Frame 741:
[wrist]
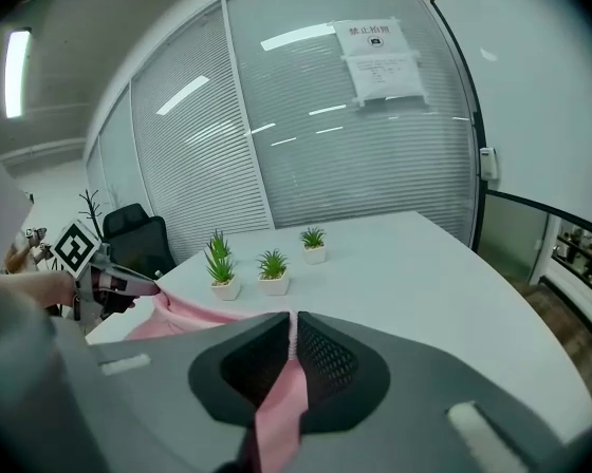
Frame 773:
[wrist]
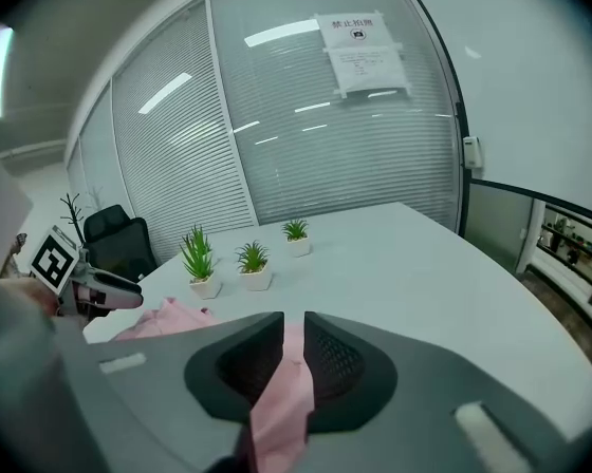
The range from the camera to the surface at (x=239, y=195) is 792 mm.
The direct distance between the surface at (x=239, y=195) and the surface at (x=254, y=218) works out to 140 mm.
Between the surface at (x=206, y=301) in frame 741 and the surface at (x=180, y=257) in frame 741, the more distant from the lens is the surface at (x=180, y=257) in frame 741.
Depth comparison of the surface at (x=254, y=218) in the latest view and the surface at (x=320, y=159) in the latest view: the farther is the surface at (x=254, y=218) in the latest view.
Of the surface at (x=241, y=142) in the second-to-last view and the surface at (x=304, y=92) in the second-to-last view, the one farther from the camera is the surface at (x=241, y=142) in the second-to-last view.
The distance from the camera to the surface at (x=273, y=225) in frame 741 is 854 mm.
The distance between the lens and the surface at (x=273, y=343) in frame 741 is 86 mm.
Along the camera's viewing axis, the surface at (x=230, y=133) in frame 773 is 658 mm out.
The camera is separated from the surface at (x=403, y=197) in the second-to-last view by 652 mm.
